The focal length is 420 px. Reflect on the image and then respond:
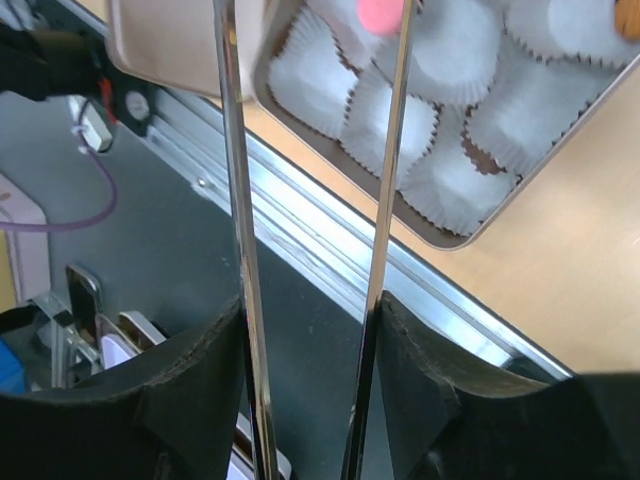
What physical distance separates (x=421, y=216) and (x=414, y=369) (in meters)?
0.21

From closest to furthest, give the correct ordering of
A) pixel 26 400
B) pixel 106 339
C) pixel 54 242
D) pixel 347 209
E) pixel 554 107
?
pixel 26 400, pixel 554 107, pixel 347 209, pixel 106 339, pixel 54 242

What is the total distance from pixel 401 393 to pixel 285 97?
0.26 m

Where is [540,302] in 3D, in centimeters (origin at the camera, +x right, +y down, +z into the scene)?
(15.3, 4.3, 28.5)

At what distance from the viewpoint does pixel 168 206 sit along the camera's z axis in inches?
18.80

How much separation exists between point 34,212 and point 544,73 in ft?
2.32

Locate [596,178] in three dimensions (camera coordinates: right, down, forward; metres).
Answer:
(0.163, -0.036, 0.242)

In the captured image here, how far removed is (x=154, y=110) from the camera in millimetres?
437

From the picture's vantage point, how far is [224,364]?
106mm

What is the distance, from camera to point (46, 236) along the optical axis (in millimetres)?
676

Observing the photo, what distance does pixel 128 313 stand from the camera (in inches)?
20.75

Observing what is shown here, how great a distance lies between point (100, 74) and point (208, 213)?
188mm

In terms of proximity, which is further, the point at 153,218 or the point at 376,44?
the point at 153,218

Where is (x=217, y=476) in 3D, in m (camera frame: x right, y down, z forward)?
(-0.024, 0.056, 0.098)

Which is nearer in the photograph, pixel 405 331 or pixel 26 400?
pixel 26 400

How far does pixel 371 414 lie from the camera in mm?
409

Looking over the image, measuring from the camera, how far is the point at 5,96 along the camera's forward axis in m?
0.60

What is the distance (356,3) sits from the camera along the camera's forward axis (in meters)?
0.27

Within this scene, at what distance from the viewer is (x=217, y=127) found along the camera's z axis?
39.7 centimetres

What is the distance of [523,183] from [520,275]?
9.5cm

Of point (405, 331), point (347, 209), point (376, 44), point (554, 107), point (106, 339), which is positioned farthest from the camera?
point (106, 339)

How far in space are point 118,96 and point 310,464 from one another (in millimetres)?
471

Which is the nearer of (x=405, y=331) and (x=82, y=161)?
(x=405, y=331)
